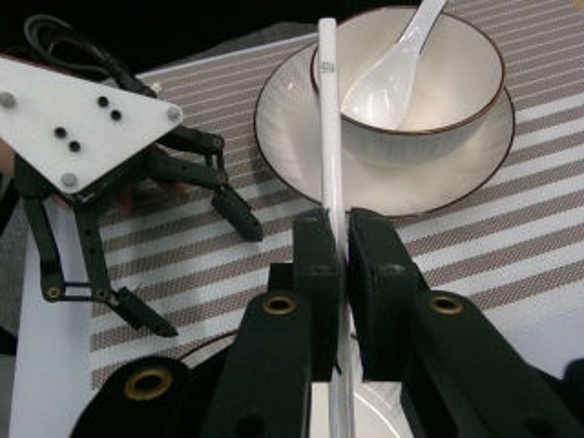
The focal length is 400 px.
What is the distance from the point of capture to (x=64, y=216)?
307 millimetres

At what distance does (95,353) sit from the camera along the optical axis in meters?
0.25

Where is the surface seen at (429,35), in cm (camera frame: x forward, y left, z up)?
(26.4, -9.3, 12.4)

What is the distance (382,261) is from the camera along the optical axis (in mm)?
77

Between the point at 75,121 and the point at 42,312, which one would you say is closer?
the point at 75,121

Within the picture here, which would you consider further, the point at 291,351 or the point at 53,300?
the point at 53,300

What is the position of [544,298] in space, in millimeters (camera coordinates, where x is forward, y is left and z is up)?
(231, -151, -48)

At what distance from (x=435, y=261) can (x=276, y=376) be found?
0.22 meters

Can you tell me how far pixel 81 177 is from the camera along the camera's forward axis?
171mm

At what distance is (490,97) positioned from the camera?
234 mm

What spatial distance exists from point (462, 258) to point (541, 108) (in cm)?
15.0

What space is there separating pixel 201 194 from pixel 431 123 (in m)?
0.18

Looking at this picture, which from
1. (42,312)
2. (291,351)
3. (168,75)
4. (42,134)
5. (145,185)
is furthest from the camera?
(168,75)

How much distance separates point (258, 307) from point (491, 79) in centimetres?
23.4

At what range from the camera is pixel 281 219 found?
11.01 inches

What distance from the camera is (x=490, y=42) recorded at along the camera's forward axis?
0.24 metres

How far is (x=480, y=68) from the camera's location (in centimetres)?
25.0

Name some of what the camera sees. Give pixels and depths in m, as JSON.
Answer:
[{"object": "white spoon", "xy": [389, 77], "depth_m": 0.274}, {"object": "white bowl", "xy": [453, 93], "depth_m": 0.276}, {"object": "white chopstick", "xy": [331, 137], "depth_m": 0.125}, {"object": "white plate", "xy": [285, 119], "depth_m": 0.307}]
